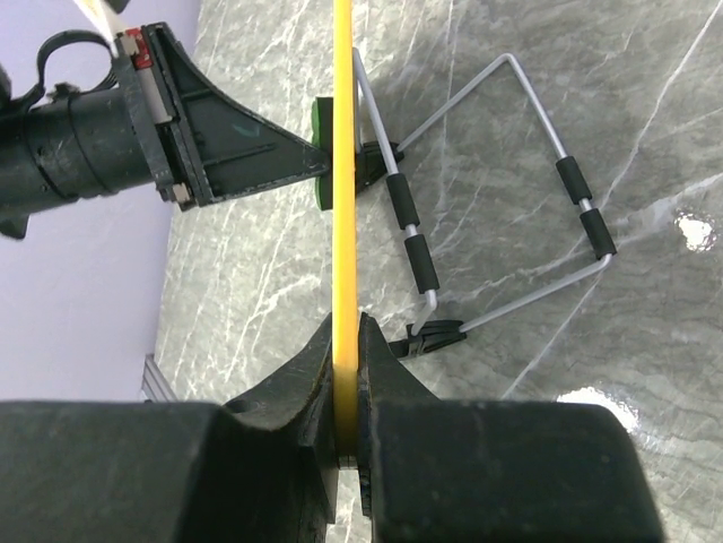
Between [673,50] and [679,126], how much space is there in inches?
1.51

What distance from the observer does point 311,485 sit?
0.065m

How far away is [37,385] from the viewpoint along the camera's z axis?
2.468ft

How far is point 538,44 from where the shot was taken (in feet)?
0.887

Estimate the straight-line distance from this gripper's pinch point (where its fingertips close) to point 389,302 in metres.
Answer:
0.212

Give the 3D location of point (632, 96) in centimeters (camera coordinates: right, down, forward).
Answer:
(13.7, -9.0, 23.0)

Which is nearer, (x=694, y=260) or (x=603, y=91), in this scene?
(x=694, y=260)

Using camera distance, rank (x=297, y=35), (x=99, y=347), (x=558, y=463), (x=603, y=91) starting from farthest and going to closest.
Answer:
(x=99, y=347) → (x=297, y=35) → (x=603, y=91) → (x=558, y=463)

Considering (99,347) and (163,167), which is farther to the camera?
(99,347)

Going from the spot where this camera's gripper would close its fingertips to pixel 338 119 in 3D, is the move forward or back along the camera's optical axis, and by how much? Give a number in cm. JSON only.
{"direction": "back", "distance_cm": 2.5}

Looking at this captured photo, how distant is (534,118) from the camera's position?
27.1 centimetres

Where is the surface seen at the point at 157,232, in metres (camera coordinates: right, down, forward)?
(-0.386, -0.067, 0.800)

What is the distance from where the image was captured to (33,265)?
0.698m

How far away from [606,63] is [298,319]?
0.341 meters

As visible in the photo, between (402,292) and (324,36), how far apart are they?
0.278 m

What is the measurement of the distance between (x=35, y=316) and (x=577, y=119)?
83.2cm

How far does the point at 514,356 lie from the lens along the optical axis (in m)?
0.275

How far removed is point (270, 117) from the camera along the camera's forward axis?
1.705 ft

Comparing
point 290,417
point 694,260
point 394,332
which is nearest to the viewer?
point 290,417

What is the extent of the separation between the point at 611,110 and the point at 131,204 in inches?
29.71

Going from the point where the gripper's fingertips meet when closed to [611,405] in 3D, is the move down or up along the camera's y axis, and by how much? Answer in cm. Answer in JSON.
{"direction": "down", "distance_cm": 5.3}

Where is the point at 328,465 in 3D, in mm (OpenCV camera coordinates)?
(-8, 36, 82)

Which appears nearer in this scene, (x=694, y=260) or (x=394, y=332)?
(x=694, y=260)

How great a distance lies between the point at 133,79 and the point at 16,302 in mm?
659

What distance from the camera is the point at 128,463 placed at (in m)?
0.031

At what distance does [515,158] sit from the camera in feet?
0.915

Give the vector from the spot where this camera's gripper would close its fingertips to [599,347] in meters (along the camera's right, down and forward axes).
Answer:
(0.129, 0.024, 0.089)
